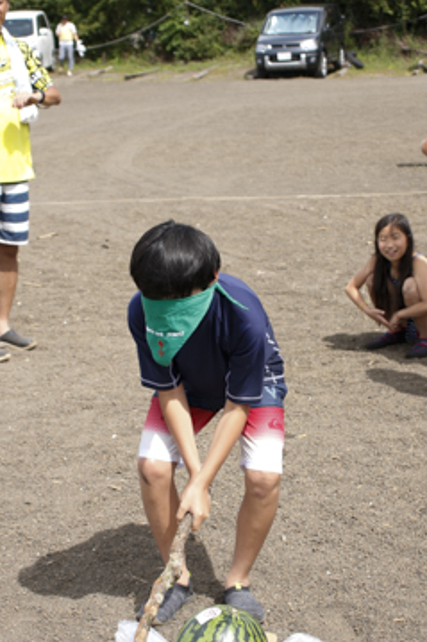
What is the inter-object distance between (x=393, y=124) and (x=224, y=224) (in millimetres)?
8916

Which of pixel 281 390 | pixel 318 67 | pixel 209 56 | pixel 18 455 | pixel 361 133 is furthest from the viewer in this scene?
pixel 209 56

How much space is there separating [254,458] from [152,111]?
1855 cm

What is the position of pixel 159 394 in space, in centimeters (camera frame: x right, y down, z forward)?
(-19, 26, 332)

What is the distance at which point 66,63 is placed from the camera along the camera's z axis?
115 feet

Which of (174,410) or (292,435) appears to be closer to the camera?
(174,410)

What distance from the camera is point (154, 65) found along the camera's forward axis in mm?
35250

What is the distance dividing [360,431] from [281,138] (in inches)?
464

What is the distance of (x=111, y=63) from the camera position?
35.7 meters

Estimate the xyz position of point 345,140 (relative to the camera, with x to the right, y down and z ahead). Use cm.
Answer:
(226, -308, 1588)

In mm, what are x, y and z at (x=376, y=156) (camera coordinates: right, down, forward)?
(2488, -2514, 14223)

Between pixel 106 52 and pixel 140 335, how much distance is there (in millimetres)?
35621

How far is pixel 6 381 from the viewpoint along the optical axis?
6.01 m

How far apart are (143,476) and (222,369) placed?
0.50 m

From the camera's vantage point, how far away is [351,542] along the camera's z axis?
3.98 m

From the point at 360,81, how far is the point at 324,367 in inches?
898

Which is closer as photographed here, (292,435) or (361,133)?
(292,435)

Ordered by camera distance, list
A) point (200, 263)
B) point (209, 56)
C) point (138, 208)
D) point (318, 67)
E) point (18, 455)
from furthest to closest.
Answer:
point (209, 56) > point (318, 67) > point (138, 208) > point (18, 455) > point (200, 263)

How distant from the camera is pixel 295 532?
410 cm

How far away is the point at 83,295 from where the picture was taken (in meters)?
7.79

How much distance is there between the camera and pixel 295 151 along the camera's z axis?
1489 cm

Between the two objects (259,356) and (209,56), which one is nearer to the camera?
(259,356)

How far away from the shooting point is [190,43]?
114 ft
